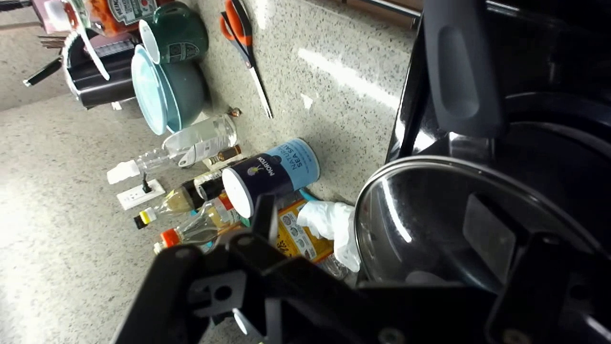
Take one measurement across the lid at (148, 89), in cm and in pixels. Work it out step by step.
True size: about 20.0 cm
Opposite edges: (138, 45), (160, 135)
Apparent size = sqrt((160 - 138)^2 + (135 - 45)^2) = 93 px
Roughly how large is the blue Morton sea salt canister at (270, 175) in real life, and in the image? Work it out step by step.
True size: about 15.3 cm
Opposite edges: (228, 197), (314, 154)
Apparent size = sqrt((314 - 228)^2 + (197 - 154)^2) = 96 px
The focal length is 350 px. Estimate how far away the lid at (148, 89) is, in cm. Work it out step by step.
Distance from the camera = focal length * true size / apparent size = 350 * 20.0 / 93 = 75.3 cm
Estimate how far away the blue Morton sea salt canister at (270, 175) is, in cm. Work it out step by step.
Distance from the camera = focal length * true size / apparent size = 350 * 15.3 / 96 = 55.8 cm
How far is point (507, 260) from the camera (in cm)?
12.9
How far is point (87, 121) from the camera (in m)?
1.189
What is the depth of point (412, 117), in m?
0.319
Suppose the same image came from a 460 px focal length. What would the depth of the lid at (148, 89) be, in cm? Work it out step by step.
Distance from the camera = focal length * true size / apparent size = 460 * 20.0 / 93 = 98.9 cm
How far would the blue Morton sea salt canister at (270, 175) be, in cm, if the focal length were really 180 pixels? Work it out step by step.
Distance from the camera = focal length * true size / apparent size = 180 * 15.3 / 96 = 28.7 cm
